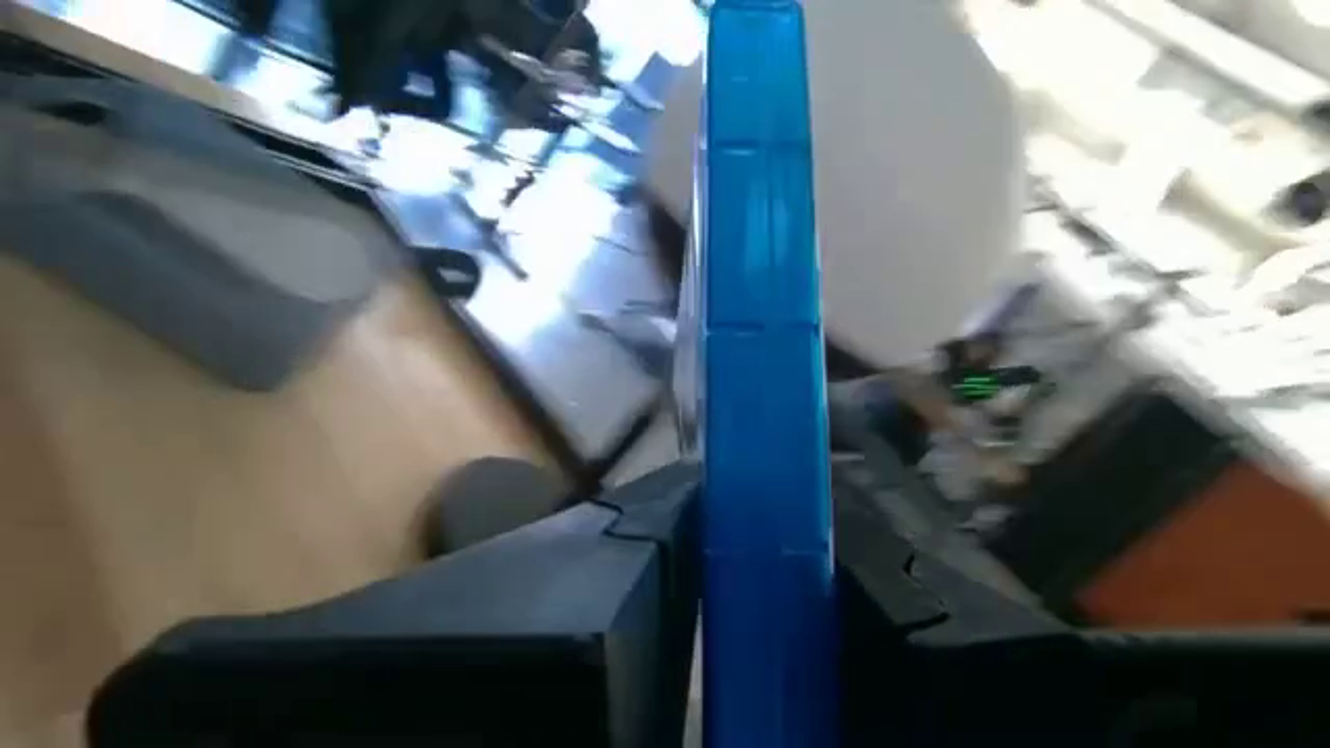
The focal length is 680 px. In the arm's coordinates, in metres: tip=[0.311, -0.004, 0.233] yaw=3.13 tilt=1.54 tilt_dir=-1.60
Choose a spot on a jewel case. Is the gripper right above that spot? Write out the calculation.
Jewel case: at (753, 312)
Spot straight below the gripper: below the picture
Offset right in the picture ~ -0.022 m
Offset up in the picture ~ -0.017 m (as if seen from straight overhead; perspective puts the point's pixel above the landing spot)
Picture right, in the arm's axes = (cos(yaw), sin(yaw)) = (cos(3.13), sin(3.13)) = (-1.000, 0.012)
Picture up, in the arm's axes = (-sin(yaw), cos(yaw)) = (-0.012, -1.000)
Move = offset right * picture right + offset up * picture up = -0.022 * (-1.000, 0.012) + (-0.017) * (-0.012, -1.000) = (0.022, 0.017) m
Goal = tip + move = (0.311, -0.004) + (0.022, 0.017) = (0.333, 0.013) m
Length of the move = sqrt(0.022**2 + 0.017**2) = 0.028 m
Lined up (within 0.02 m)? 0.028 >= 0.02, so no
